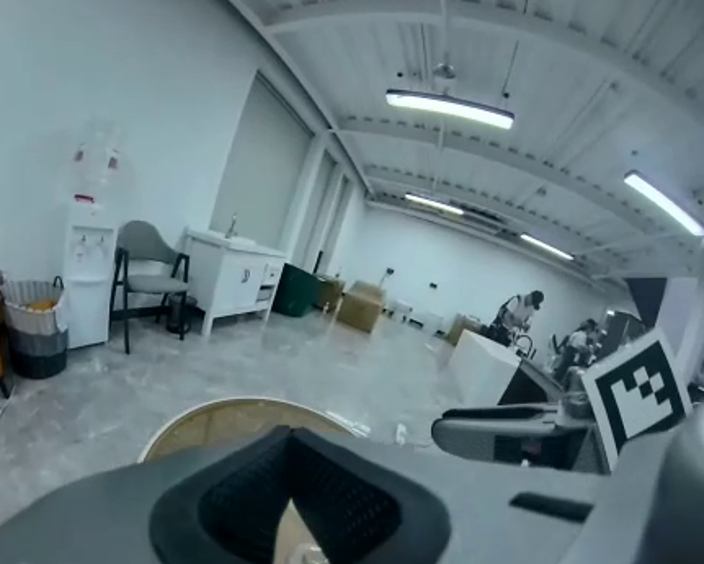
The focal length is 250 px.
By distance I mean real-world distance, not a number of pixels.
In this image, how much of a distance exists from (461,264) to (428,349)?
7.492 feet

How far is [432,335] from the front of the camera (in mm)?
5625

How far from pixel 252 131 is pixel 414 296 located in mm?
4622

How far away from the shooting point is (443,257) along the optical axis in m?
5.59

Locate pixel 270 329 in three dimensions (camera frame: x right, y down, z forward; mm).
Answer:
(-846, 495, 2435)

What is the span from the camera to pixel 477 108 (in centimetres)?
197.4

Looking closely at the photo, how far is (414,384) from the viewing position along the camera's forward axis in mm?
2401

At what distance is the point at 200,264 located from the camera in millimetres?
1728

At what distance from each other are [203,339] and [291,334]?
3.410 feet

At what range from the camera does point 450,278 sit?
18.325ft

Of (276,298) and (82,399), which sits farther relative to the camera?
(276,298)

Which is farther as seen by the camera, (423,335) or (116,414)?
(423,335)

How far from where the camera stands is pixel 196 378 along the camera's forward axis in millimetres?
1180

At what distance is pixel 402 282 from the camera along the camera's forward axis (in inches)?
226.66

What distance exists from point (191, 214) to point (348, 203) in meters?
3.76

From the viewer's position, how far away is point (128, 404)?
2.453 ft

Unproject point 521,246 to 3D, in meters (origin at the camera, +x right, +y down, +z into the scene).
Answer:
(3.843, -0.854, 5.279)

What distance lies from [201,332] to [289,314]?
148.6 cm

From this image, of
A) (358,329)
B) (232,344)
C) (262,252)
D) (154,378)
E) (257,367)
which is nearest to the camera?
(154,378)

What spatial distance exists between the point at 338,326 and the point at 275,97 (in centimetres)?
311.8

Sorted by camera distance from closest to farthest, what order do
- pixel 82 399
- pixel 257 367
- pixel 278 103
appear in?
1. pixel 82 399
2. pixel 257 367
3. pixel 278 103

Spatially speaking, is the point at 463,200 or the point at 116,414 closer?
the point at 116,414

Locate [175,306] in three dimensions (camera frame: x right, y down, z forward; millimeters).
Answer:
(-1486, 186, 1735)
